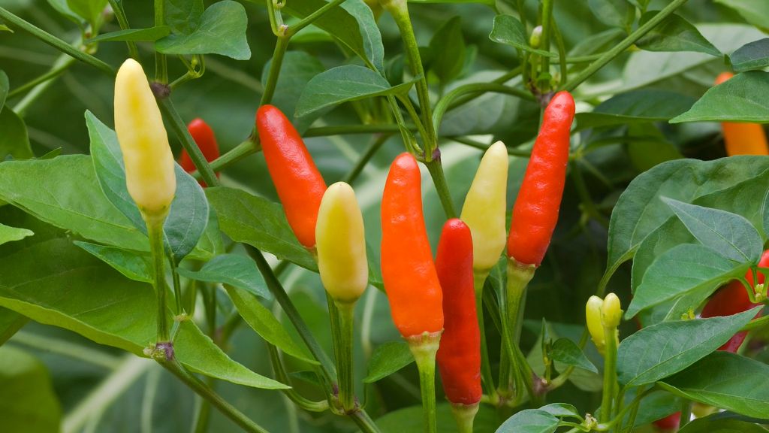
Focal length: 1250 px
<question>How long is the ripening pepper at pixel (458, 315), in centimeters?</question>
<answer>Probably 4.3 cm.</answer>
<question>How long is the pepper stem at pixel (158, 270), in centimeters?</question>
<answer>Probably 2.7 cm.</answer>
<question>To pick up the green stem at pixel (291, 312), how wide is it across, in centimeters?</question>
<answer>It measures about 0.3 cm.</answer>
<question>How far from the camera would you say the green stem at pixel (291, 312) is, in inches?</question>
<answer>About 12.1 in from the camera.</answer>
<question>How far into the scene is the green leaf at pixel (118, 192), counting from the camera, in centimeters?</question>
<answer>Looks like 26.8 cm.</answer>
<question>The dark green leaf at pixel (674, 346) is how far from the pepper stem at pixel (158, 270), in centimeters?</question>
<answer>It comes to 11.4 cm.</answer>
